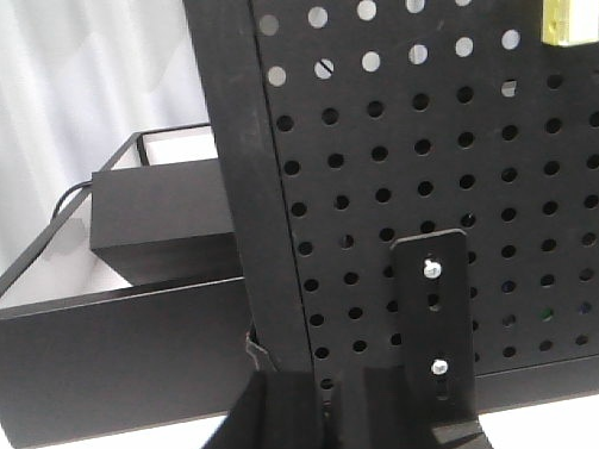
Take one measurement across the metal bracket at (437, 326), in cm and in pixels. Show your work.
True size ≈ 2.9 cm
Edge pixels: (400, 330), (470, 324)
Size in pixels = √((470 - 400)² + (330 - 324)²) = 70 px
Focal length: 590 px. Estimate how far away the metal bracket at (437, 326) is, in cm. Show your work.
Distance from the camera = focal length · true size / size in pixels = 590 · 2.9 / 70 = 24.4 cm
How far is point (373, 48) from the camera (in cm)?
19.5
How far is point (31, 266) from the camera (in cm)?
32.0
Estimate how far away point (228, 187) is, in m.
0.209
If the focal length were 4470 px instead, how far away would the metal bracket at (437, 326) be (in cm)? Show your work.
Distance from the camera = focal length · true size / size in pixels = 4470 · 2.9 / 70 = 185.2 cm
